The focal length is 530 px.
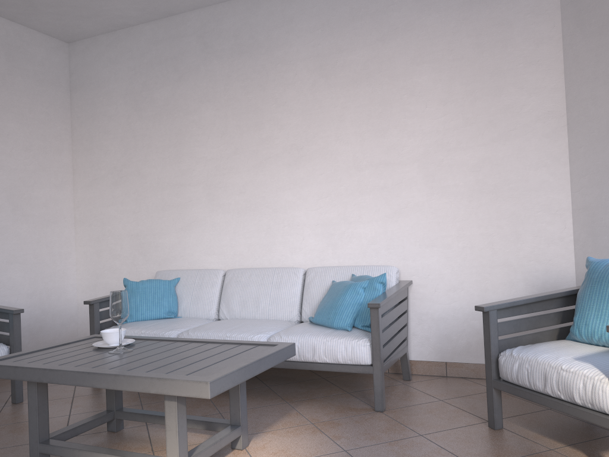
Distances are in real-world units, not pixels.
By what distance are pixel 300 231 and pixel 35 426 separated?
218 centimetres

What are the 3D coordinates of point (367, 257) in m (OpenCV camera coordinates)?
(0.45, 0.21, 3.76)

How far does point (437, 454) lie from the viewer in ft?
7.52

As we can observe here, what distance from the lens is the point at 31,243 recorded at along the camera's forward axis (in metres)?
4.50

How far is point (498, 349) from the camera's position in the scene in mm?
2558

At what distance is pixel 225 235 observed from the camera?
424 centimetres

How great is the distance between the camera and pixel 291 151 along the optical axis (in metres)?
4.00

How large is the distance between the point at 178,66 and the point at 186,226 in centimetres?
135

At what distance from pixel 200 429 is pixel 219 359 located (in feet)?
2.35

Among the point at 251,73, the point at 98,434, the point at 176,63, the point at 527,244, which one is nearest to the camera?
the point at 98,434

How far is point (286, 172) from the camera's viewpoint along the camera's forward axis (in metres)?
4.02

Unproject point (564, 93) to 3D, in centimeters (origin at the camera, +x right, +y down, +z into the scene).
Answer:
(160, -83, 324)

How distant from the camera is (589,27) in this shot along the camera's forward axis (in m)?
3.07

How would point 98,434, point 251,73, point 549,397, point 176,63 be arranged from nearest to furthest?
point 549,397, point 98,434, point 251,73, point 176,63

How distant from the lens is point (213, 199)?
4.29 metres

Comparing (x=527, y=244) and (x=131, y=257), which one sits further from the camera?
(x=131, y=257)

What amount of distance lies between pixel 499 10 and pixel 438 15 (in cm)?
39

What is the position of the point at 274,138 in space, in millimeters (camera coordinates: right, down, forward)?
(-231, -694, 4064)

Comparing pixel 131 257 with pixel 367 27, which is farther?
pixel 131 257

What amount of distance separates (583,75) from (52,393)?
3.94 metres

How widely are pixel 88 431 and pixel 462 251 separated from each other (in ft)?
8.11

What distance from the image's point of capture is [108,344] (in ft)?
8.65

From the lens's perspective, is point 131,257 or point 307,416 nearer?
point 307,416
